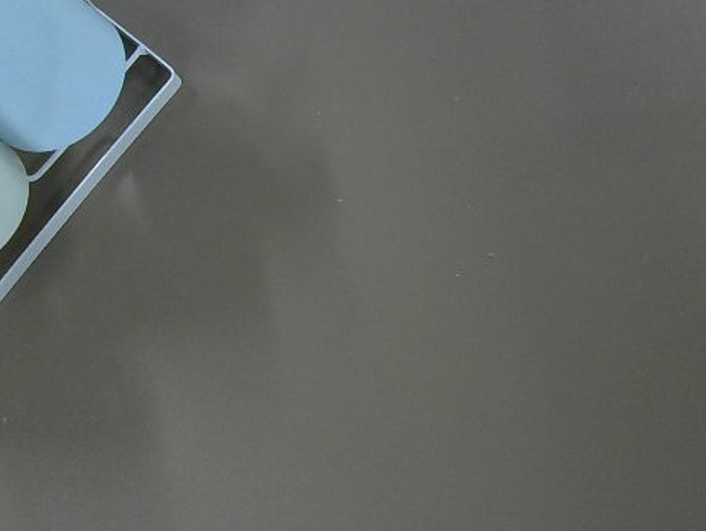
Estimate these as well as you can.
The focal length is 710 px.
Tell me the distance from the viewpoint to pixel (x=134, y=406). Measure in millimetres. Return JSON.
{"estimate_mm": 397}
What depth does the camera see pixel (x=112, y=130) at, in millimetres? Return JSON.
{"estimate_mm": 410}
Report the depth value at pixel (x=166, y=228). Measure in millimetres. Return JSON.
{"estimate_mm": 406}
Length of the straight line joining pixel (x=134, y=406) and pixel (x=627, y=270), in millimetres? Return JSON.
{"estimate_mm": 284}
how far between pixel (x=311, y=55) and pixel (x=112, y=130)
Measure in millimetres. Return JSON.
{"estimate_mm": 124}
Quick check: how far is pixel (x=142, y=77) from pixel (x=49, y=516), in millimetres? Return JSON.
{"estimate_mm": 252}
